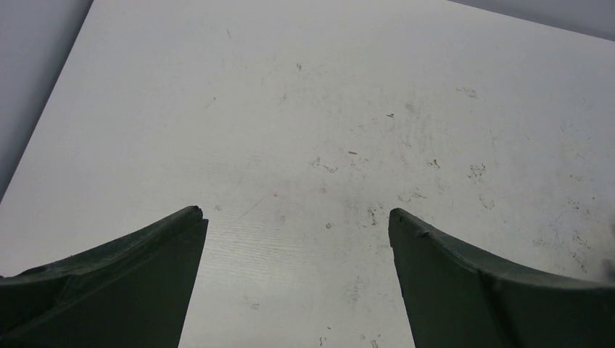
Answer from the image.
(1) Between the spot at [467, 204] and the spot at [104, 255], which is further from where the shot was taken?
Solution: That's the spot at [467, 204].
(2) I want to know how far the spot at [484, 176] is from the spot at [467, 204].
Solution: About 58 millimetres apart.
(3) I need the actual distance from the spot at [566, 119] to the spot at [356, 181], not the on-screen one.
Solution: Roughly 410 millimetres in a straight line.
(4) Distance of the spot at [395, 101] from the lens?
Solution: Maybe 479 millimetres.
(5) Need depth of the spot at [451, 123] from the camera.
Solution: The spot at [451, 123] sits about 484 millimetres away.
(6) Find the real distance, not the image one, between the spot at [104, 255] and the spot at [395, 101].
Solution: The distance is about 459 millimetres.
(7) At what distance from the camera does the spot at [484, 176] appear?
Solution: Roughly 462 millimetres.
(8) Do you think the spot at [356, 181] or the spot at [566, 119] is closer to the camera?
Solution: It looks like the spot at [356, 181] is nearer.
